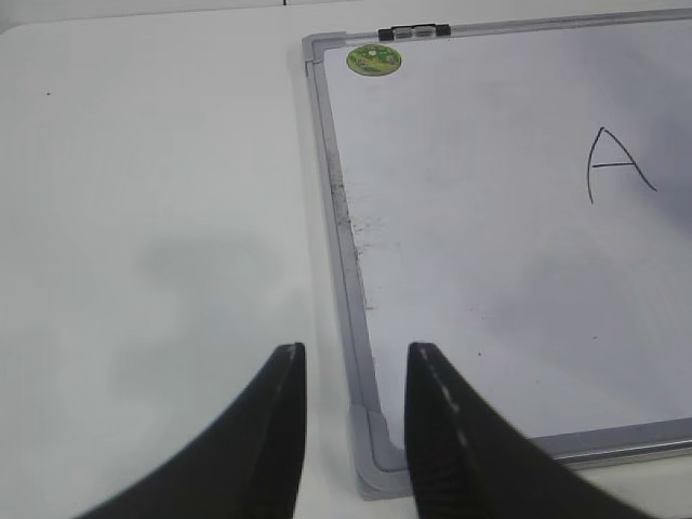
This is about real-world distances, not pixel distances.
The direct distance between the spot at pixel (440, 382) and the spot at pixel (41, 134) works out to 491mm.
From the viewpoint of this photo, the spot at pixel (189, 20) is 596mm away.
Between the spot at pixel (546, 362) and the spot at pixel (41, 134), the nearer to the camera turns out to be the spot at pixel (546, 362).
